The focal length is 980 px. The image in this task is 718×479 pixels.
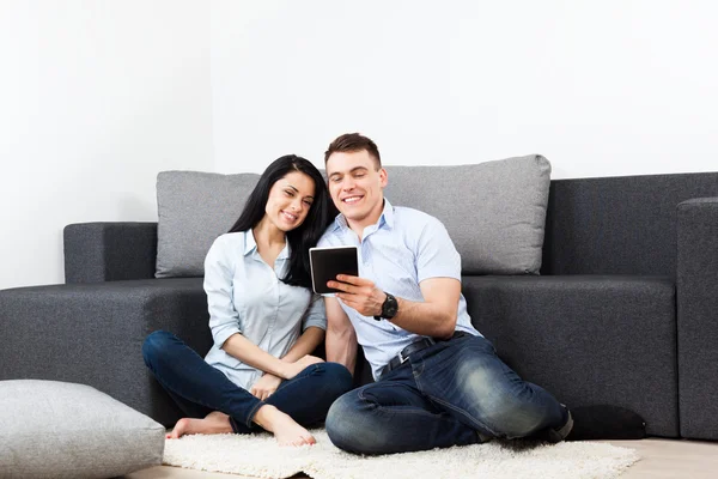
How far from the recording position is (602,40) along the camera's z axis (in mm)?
3699

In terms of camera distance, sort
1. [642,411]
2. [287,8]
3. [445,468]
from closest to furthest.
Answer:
[445,468] → [642,411] → [287,8]

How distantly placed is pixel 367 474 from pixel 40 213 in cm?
216

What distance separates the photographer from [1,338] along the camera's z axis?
3297mm

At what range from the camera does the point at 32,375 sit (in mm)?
3205

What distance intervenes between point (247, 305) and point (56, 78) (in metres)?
1.56

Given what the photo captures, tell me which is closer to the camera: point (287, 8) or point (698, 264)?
point (698, 264)

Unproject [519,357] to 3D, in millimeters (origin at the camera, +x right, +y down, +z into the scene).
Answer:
(485, 355, 2961)

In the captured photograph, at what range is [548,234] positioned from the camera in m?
3.56

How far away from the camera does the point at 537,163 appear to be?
3.46 m

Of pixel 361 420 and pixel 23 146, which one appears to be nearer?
pixel 361 420

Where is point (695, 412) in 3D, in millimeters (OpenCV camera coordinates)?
(925, 475, 2701)

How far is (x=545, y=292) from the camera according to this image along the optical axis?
292 cm

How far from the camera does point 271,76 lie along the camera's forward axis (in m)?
4.58

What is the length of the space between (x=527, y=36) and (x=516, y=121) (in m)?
0.33

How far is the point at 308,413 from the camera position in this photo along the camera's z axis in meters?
2.89

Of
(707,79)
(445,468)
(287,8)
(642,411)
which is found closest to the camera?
(445,468)

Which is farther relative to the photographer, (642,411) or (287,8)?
(287,8)

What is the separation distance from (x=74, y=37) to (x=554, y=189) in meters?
2.05

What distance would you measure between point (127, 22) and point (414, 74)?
1.29m

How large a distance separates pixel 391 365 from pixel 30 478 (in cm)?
103

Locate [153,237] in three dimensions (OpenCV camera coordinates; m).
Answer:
(-0.82, -0.01, 3.94)

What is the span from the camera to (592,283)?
9.45 ft
